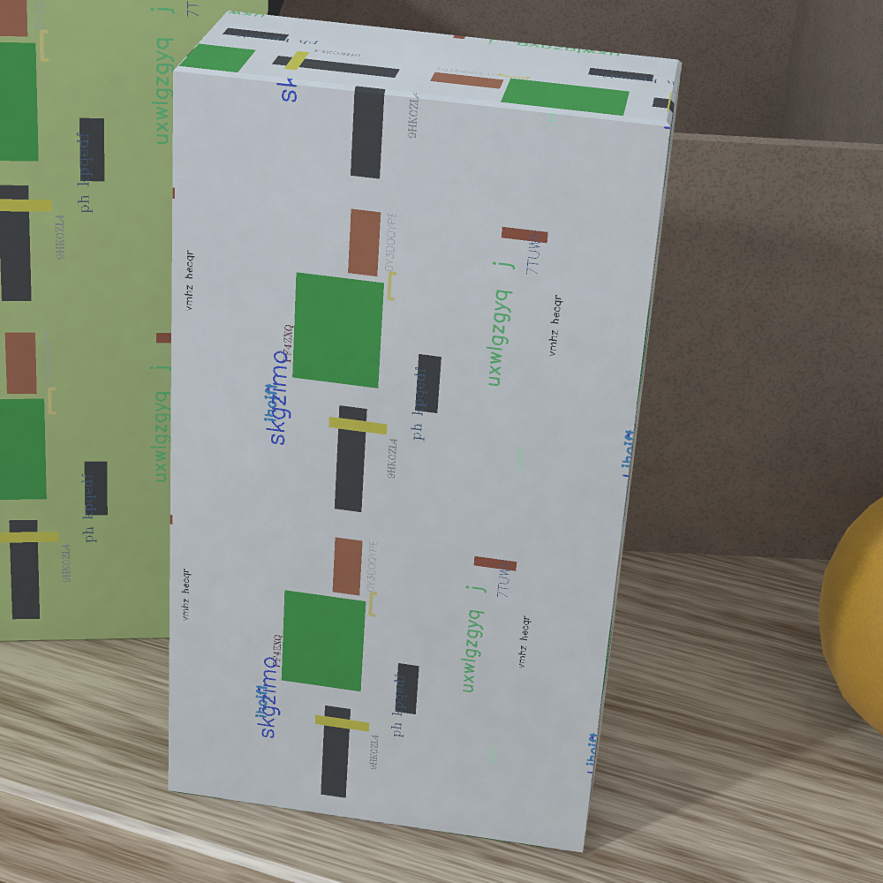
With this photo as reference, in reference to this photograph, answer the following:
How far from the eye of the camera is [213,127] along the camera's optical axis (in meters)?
0.403

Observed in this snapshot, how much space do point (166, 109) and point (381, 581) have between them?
11.6 centimetres

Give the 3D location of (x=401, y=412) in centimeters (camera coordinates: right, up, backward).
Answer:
(-0.8, 0.6, -42.4)

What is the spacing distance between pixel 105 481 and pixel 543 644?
0.412 ft

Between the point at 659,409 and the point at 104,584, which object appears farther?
the point at 659,409

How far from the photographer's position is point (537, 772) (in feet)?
1.503

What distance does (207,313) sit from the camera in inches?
16.56

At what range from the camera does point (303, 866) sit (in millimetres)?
457

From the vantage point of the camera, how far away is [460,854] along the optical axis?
464mm

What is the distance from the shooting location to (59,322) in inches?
19.19

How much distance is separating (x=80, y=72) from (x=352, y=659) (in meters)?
0.140

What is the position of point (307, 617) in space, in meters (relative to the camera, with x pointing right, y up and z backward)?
(-0.028, -0.037, -0.449)

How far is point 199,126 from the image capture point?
0.403m

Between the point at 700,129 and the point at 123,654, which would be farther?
the point at 700,129

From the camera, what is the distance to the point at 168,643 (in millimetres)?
530

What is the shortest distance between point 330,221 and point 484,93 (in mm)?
39

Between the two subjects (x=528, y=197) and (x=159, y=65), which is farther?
(x=159, y=65)
